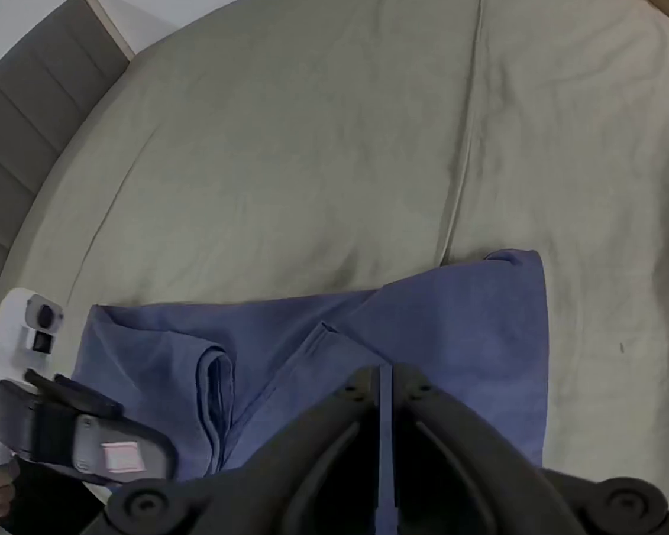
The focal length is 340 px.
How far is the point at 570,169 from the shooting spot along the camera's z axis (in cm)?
21.7

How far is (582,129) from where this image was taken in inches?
8.92

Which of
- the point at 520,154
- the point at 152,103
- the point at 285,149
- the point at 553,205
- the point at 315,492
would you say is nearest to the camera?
the point at 315,492

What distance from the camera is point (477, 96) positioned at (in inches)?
11.15

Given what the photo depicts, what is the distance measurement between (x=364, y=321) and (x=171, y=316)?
0.596 feet

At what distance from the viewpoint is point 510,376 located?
16.6cm

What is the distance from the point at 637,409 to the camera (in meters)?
0.14

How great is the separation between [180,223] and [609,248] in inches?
15.78

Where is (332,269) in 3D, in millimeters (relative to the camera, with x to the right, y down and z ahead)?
(-1, 1, 255)

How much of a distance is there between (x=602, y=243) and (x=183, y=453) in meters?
0.35

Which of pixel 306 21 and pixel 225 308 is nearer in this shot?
pixel 225 308

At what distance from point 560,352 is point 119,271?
0.44m

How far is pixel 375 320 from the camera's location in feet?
0.70

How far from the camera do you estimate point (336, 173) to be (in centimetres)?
29.7

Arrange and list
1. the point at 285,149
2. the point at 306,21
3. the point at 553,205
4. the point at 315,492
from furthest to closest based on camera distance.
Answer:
the point at 306,21
the point at 285,149
the point at 553,205
the point at 315,492

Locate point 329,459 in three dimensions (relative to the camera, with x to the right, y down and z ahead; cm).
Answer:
(-0.2, 4.2, 6.7)

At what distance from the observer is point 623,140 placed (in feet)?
0.68

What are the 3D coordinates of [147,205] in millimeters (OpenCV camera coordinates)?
(-243, -73, 390)

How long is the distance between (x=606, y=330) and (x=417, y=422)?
0.17 meters

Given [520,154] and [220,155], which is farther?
[220,155]

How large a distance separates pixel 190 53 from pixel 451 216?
750mm

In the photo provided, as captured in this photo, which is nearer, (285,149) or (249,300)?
(249,300)

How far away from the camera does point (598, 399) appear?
0.492 feet
